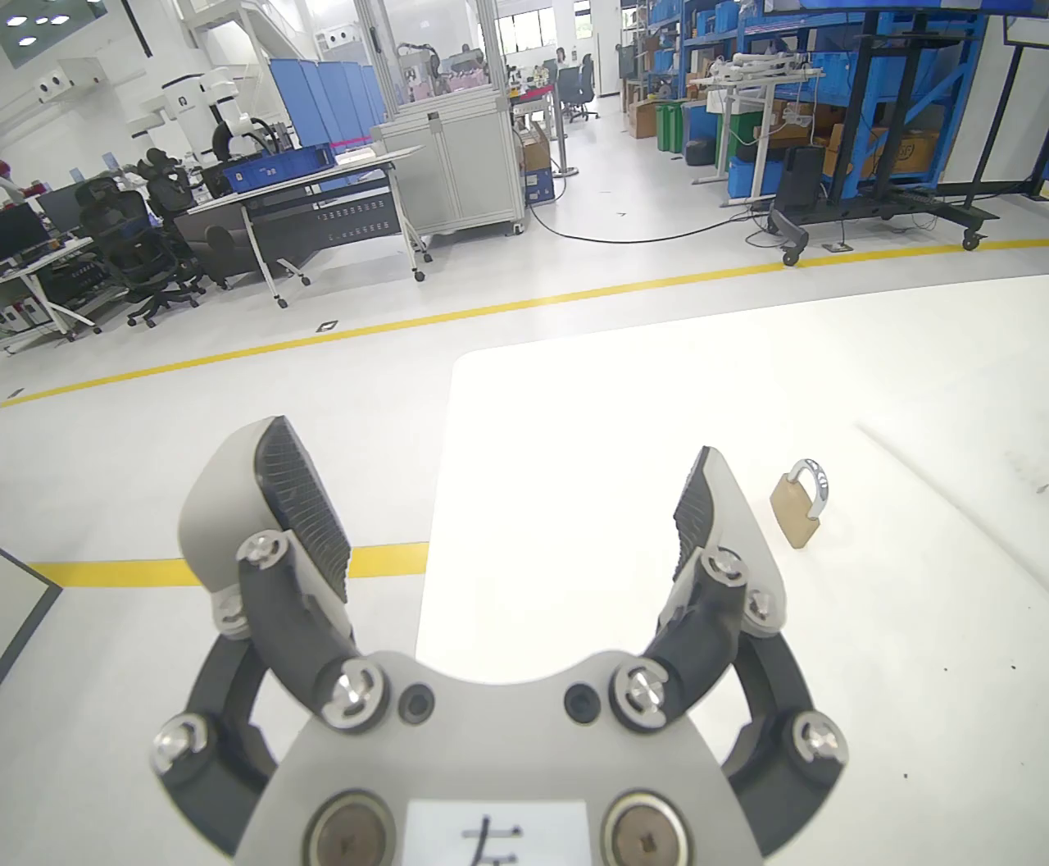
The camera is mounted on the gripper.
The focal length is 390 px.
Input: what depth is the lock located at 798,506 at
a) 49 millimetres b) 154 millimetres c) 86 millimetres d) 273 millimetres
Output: d)
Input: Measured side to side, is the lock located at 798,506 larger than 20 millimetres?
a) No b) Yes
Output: b)
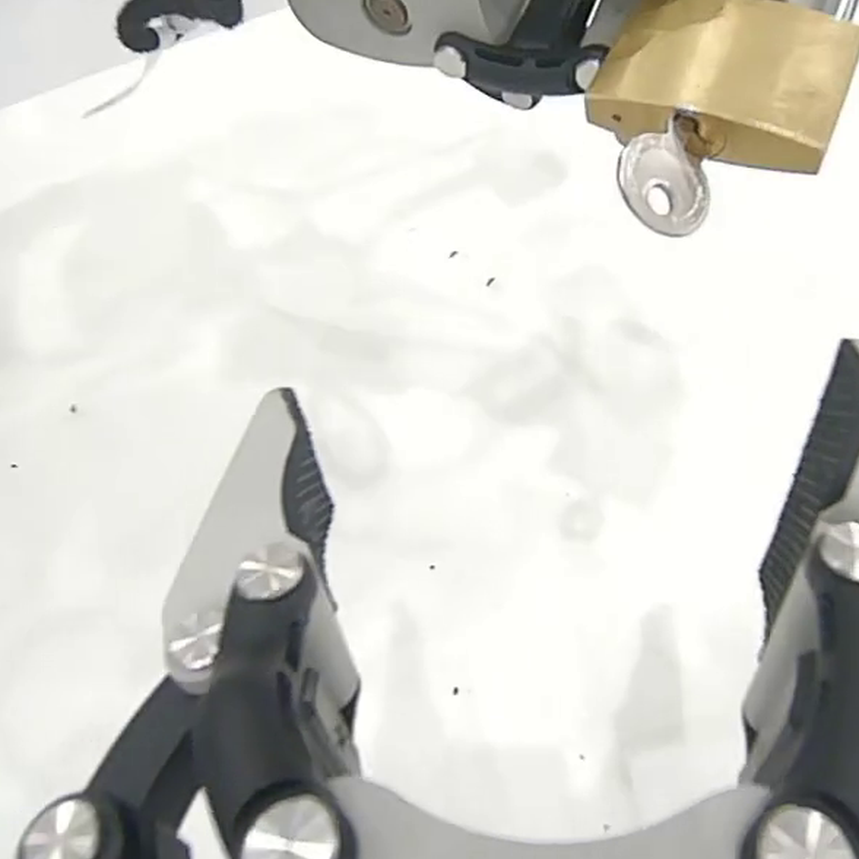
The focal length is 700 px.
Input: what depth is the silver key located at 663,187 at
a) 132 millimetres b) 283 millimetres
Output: a)
